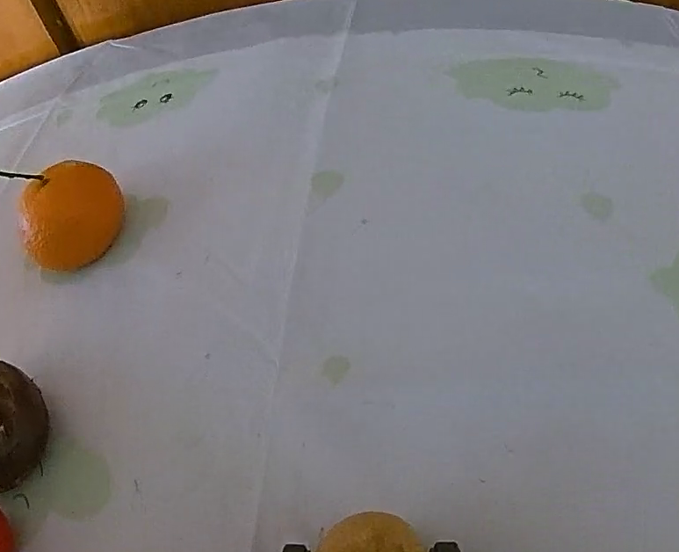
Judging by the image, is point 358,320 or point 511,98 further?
point 511,98

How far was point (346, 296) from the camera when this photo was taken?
6.19 inches

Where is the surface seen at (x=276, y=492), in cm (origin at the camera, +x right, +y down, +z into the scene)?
(-1.6, 5.3, 12.5)

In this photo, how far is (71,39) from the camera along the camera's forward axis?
0.349 meters

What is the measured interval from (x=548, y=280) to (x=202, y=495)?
11.3cm

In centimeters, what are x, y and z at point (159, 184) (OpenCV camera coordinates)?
(-7.1, -3.9, 20.8)

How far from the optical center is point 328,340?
0.149 metres

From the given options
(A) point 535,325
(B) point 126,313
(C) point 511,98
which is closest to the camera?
(A) point 535,325

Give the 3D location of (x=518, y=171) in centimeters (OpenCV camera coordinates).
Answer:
(6.0, -3.8, 17.9)

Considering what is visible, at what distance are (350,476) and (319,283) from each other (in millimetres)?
60

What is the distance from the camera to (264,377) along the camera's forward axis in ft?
0.478

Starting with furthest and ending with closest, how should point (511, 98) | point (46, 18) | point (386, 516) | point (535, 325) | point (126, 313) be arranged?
1. point (46, 18)
2. point (511, 98)
3. point (126, 313)
4. point (535, 325)
5. point (386, 516)

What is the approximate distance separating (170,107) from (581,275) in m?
0.194

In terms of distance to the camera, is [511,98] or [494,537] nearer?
[494,537]

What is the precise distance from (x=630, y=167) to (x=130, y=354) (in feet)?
0.597

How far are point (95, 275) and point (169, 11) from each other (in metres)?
0.242

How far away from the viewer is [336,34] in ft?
0.843

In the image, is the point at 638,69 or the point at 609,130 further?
the point at 638,69

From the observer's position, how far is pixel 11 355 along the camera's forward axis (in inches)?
6.72

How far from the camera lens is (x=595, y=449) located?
0.118 m

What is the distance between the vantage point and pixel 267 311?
0.159m

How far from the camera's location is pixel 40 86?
1.008 feet

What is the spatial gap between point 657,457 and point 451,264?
3.15 inches
